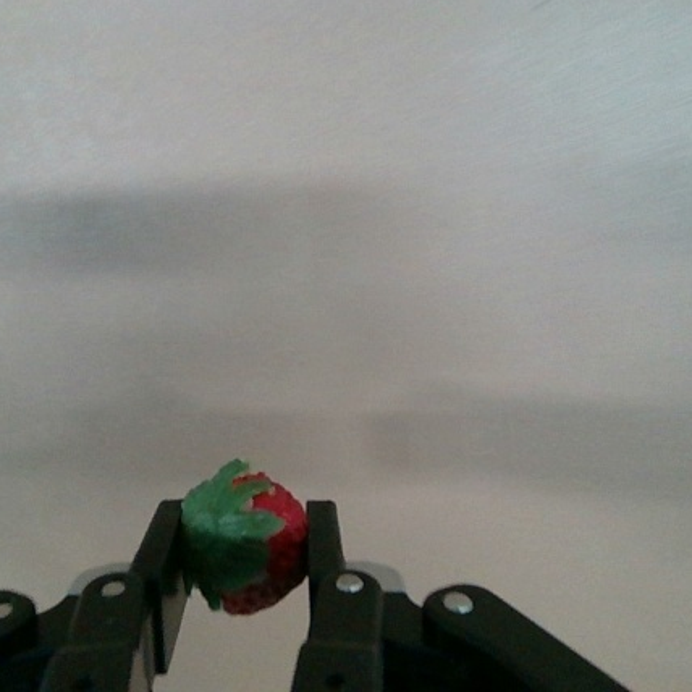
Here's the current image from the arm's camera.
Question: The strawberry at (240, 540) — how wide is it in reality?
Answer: 2.9 centimeters

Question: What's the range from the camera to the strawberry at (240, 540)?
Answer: 12.8 centimeters

